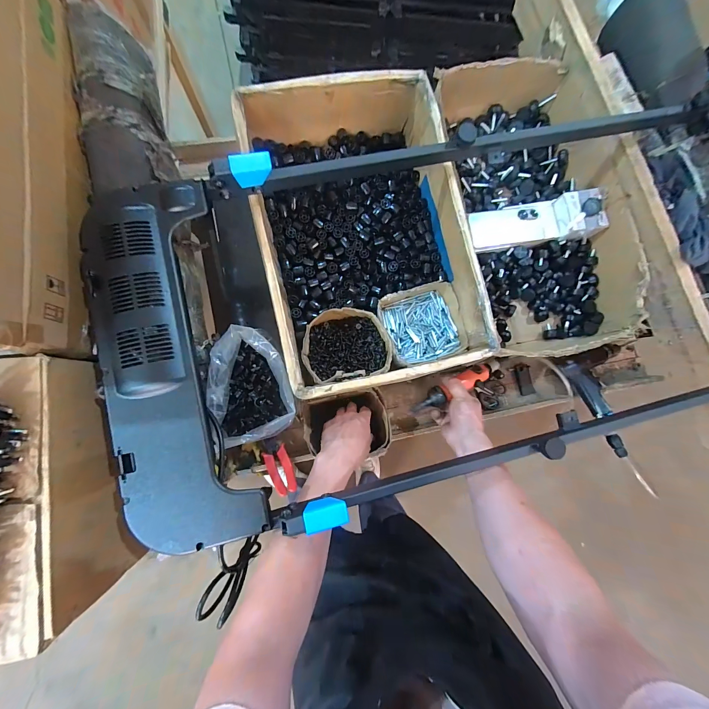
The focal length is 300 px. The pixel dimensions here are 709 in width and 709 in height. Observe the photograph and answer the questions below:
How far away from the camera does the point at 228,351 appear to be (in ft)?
1.52

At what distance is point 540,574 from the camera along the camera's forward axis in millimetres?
346

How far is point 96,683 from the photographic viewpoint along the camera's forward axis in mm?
1148

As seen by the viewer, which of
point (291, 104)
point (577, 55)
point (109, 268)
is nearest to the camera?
point (109, 268)

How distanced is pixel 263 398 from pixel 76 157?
457mm

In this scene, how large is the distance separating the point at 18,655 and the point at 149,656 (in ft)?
4.11

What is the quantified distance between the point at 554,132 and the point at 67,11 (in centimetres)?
79.1

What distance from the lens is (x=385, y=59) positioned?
1101 mm

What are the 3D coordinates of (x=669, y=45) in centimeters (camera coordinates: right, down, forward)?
(60.3, -59.2, 57.3)

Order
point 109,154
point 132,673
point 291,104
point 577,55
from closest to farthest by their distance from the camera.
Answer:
point 109,154 < point 291,104 < point 577,55 < point 132,673

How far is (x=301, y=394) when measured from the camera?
0.45 m

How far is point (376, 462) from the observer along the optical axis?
124.3 cm

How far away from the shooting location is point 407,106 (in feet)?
1.92

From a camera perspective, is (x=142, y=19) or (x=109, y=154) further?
(x=142, y=19)

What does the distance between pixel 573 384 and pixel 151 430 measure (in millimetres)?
813

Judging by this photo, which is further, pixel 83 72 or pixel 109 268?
pixel 83 72

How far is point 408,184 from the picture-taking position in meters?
0.63

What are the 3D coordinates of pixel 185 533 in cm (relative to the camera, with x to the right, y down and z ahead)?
(-20.7, 21.9, 36.8)

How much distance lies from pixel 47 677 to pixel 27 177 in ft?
5.92

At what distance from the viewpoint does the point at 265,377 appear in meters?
0.51

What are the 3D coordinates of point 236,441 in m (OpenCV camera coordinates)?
(-0.179, 0.133, 0.455)

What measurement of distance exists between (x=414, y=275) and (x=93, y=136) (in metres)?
0.56

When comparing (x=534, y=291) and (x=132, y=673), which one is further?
(x=132, y=673)
